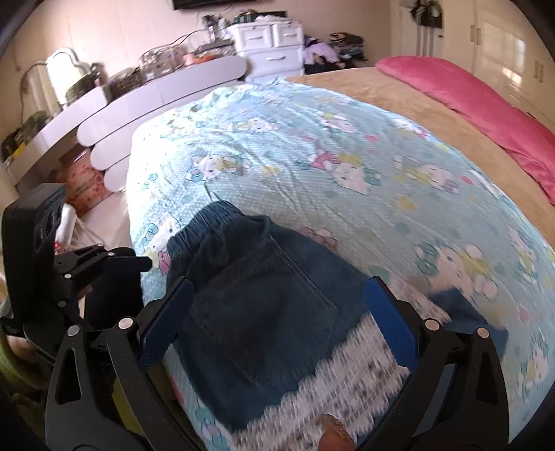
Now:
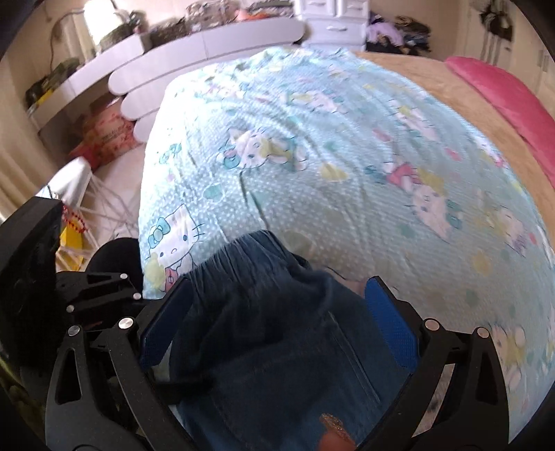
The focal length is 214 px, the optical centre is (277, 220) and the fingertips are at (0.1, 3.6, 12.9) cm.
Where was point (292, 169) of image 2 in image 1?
[241, 174]
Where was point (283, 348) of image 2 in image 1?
[244, 263]
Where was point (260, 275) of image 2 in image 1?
[222, 218]
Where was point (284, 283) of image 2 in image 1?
[237, 219]
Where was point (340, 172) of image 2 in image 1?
[275, 169]
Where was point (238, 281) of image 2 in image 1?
[209, 226]
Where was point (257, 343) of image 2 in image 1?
[225, 265]
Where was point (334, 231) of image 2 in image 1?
[274, 204]
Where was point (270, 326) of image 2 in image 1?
[231, 250]
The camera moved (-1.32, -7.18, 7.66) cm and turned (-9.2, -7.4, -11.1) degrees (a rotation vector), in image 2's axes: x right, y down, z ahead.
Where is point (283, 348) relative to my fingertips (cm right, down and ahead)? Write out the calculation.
Match in image 1: (244, 263)
Lens distortion: too large to triangulate
Depth by eye ≈ 11.1 cm
Right of the camera ≈ 0.3 cm
Down from the camera ≈ 7.6 cm
From the fingertips = (right, down, depth) - fingertips = (0.3, 7.6, 11.1) - (0.1, 3.6, 12.9) = (0.2, 4.0, -1.8) cm
Between the fingers? no
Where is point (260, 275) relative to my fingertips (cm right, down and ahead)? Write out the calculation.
Match in image 1: (222, 218)
Lens distortion: small
Without the rotation = (222, 218) rotated by (9.2, 7.4, 11.1) degrees = (255, 176)
Shift in y = 176 - 275 = -99 px
Pixels from centre = 176 - 220 = -44 px
Depth = (focal length * move down - pixels from centre * move ahead) / shift = (214 * (-7.18) - (-44) * 7.66) / (-99) = (-1536.52 - (-337.04)) / (-99) = -1199.48 / (-99) = 12.1 cm
Right of the camera = (x - centre x) * depth / focal length = (260 - 277) * 12.1 / 214 = -1.0 cm
Down from the camera = (y - centre y) * depth / focal length = (275 - 220) * 12.1 / 214 = 3.1 cm
From the fingertips = (right, down, depth) - fingertips = (-1.0, 3.1, 12.1) - (0.1, 3.6, 12.9) = (-1.1, -0.5, -0.8) cm
Between the fingers? yes
